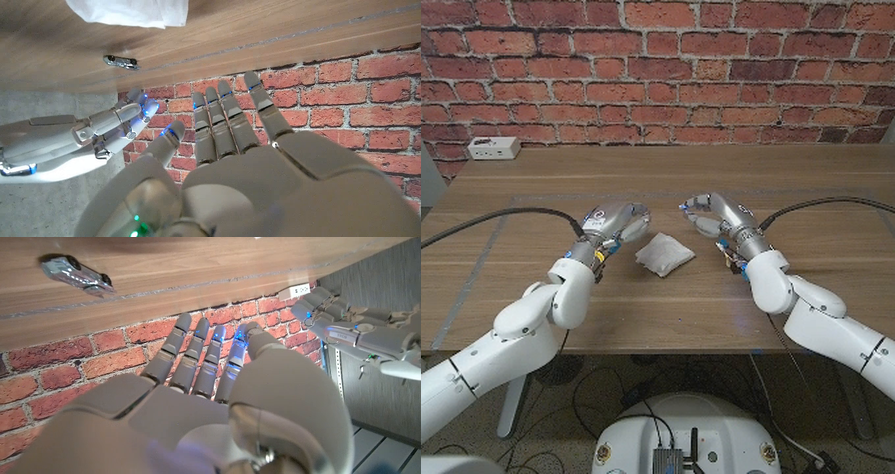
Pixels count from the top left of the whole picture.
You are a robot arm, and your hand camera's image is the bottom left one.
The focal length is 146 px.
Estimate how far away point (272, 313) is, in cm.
75.7
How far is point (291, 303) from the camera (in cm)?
80.4
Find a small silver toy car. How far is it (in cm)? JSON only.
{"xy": [75, 274], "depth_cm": 15.1}
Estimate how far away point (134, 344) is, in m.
0.519
